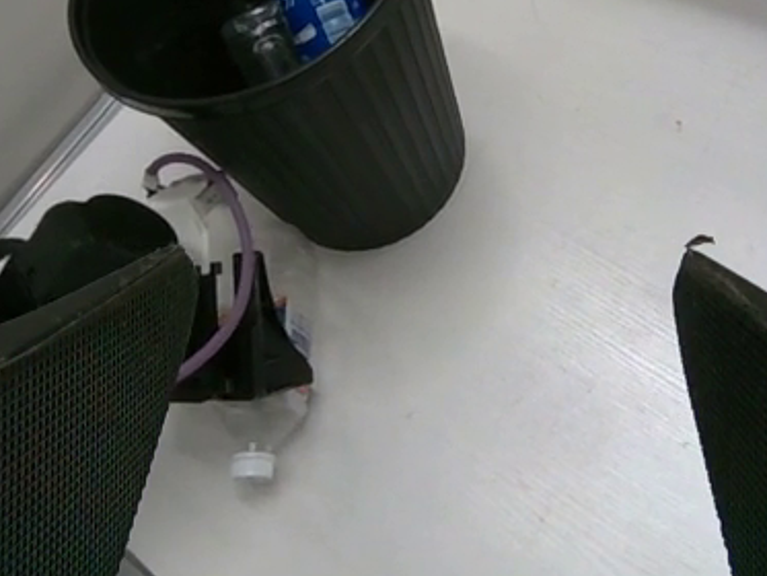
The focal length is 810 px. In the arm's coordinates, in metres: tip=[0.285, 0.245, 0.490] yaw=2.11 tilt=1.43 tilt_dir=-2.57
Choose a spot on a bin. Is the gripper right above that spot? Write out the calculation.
Bin: at (348, 147)
Spot straight below the gripper: (606, 550)
Gap right in the image: about -0.141 m
Gap up in the image: about 0.231 m
Image right, in the arm's axes = (cos(yaw), sin(yaw)) = (cos(2.11), sin(2.11)) = (-0.513, 0.858)
Image up, in the arm's axes = (-sin(yaw), cos(yaw)) = (-0.858, -0.513)
Move = gap right * image right + gap up * image up = -0.141 * (-0.513, 0.858) + 0.231 * (-0.858, -0.513) = (-0.126, -0.239) m
Target = tip + move = (0.285, 0.245) + (-0.126, -0.239) = (0.159, 0.006) m
Distance to move = sqrt((-0.126)^2 + (-0.239)^2) = 0.270 m
Lined up (within 0.02 m)? 0.270 >= 0.02, so no
